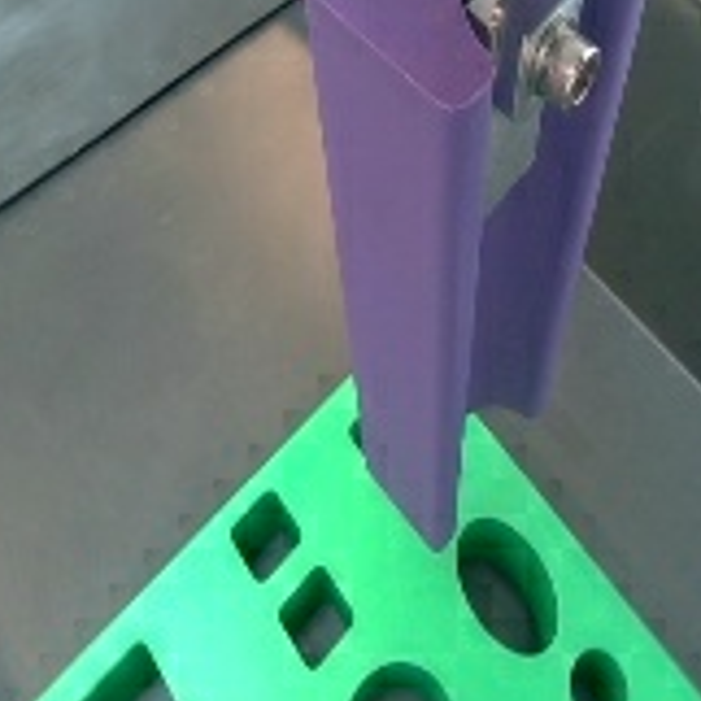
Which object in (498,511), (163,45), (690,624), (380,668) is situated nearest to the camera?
(380,668)

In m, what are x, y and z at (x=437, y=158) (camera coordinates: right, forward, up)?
(0.014, 0.110, 0.024)

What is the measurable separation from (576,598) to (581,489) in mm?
82

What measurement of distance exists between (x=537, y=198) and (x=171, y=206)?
0.36m

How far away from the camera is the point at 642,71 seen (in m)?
0.37

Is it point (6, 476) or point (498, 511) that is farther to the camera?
point (6, 476)

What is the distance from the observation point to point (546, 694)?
0.31m

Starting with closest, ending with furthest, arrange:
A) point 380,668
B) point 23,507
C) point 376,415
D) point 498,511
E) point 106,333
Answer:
point 376,415, point 380,668, point 498,511, point 23,507, point 106,333

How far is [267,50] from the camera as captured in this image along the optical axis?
0.54m

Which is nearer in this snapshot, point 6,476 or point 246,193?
point 6,476

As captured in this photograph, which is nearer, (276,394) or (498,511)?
(498,511)

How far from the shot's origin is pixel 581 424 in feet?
1.35

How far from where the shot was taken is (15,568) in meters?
0.40

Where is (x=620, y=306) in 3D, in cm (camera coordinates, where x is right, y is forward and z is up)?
(18.0, 44.0, 2.2)

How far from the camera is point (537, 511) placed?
13.39 inches

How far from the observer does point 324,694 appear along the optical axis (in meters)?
0.32

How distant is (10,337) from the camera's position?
451mm

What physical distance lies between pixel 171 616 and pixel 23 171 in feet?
0.94

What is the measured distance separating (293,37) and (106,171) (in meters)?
0.17

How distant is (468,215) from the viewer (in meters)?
0.12

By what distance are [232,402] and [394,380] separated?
26.6 centimetres

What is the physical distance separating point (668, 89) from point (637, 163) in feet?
0.14

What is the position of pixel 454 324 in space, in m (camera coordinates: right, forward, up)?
(0.022, 0.144, 0.004)
